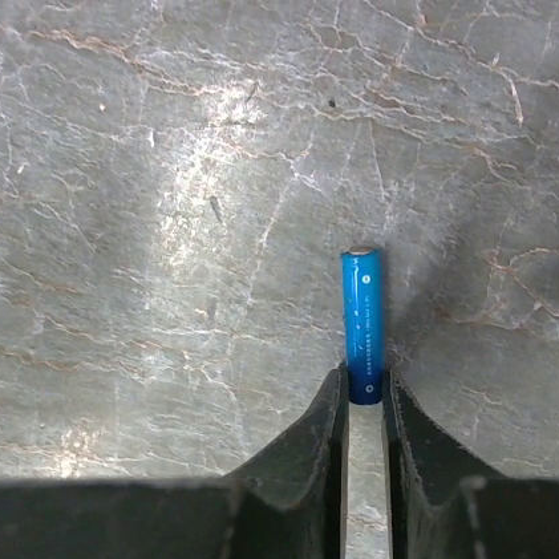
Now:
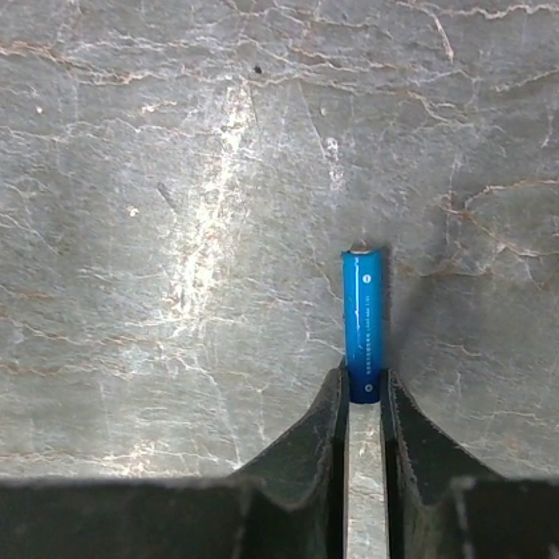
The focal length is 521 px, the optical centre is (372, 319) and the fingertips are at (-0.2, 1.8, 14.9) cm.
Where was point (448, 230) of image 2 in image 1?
[490, 283]
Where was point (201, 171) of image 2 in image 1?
[257, 192]
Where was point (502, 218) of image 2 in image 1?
[543, 279]
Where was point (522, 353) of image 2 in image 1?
[540, 407]
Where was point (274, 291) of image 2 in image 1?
[310, 317]
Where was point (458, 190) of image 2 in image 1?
[506, 247]
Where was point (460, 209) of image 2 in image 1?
[504, 265]
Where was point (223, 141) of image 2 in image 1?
[285, 166]
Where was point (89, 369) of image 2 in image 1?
[107, 369]
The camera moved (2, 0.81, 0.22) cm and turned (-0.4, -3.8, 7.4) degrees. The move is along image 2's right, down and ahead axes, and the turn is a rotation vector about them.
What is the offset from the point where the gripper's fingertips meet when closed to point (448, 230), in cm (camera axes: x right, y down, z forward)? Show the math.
Match in image 1: (490, 283)
Lens distortion: small
With the camera's turn undone = (490, 283) rotated by (0.4, 3.8, -7.4) degrees = (521, 261)
Shift in x = 521 − 448 = 73 px
Pixels from centre = 521 − 372 = 149 px
Depth = (focal length × move right − pixels from centre × move ahead) / shift = (521 × 2 − 149 × 0.22) / 73 = (1042 − 32.78) / 73 = 1009.22 / 73 = 13.8 cm
Right of the camera = (x − centre x) × depth / focal length = (448 − 372) × 13.8 / 521 = 2.0 cm
Down from the camera = (y − centre y) × depth / focal length = (230 − 319) × 13.8 / 521 = -2.4 cm
Offset = (right, down, depth) − fingertips = (2.0, -2.4, 13.8) − (-0.2, 1.8, 14.9) = (2.2, -4.2, -1.1) cm
Would the fingertips close on that exact spot? no
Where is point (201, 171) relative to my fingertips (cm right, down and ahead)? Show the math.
Match in image 1: (257, 192)
Lens distortion: small
With the camera's turn undone = (257, 192) rotated by (0.4, 3.8, -7.4) degrees = (277, 203)
Shift in x = 277 − 201 = 76 px
Pixels from centre = 277 − 372 = -95 px
Depth = (focal length × move right − pixels from centre × move ahead) / shift = (521 × 2 − (-95) × 0.22) / 76 = (1042 − (-20.9)) / 76 = 1062.9 / 76 = 14.0 cm
Right of the camera = (x − centre x) × depth / focal length = (201 − 372) × 14.0 / 521 = -4.6 cm
Down from the camera = (y − centre y) × depth / focal length = (171 − 319) × 14.0 / 521 = -4.0 cm
Offset = (right, down, depth) − fingertips = (-4.6, -4.0, 14.0) − (-0.2, 1.8, 14.9) = (-4.4, -5.8, -0.9) cm
Would the fingertips close on that exact spot? no
